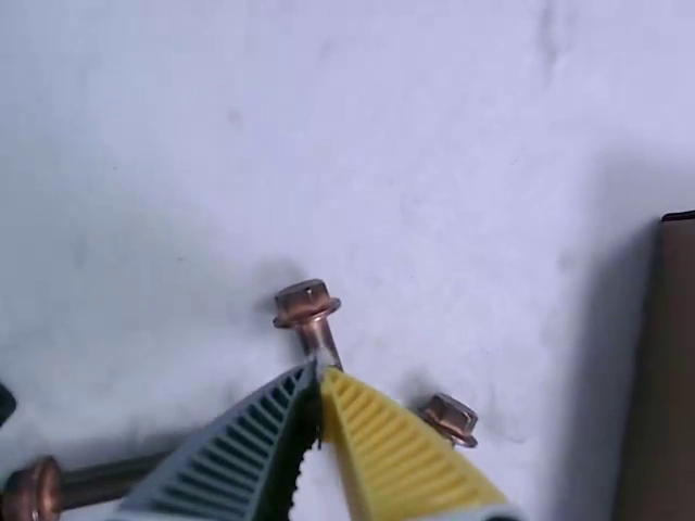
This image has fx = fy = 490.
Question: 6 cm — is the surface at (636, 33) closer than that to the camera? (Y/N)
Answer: N.

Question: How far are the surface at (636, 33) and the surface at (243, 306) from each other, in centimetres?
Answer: 13.3 cm.

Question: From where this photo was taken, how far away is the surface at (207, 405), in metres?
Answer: 0.136 m.

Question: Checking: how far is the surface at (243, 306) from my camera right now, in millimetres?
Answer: 134 mm.

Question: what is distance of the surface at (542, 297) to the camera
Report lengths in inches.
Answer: 5.8 in.

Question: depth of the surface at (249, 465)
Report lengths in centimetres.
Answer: 8.4 cm.

